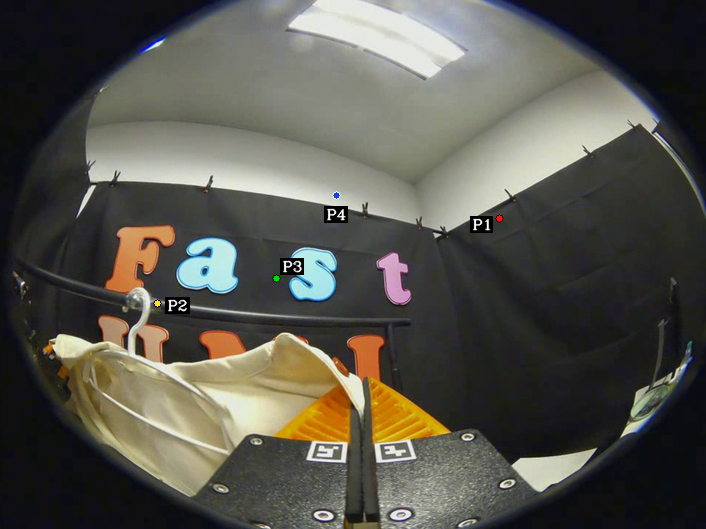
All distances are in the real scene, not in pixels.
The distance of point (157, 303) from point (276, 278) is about 0.66 m.
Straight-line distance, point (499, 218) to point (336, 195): 1.31 m.
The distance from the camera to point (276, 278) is 0.87 m.
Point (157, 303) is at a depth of 0.21 m.
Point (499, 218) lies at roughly 1.24 m from the camera.
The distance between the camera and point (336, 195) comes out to 1.94 m.
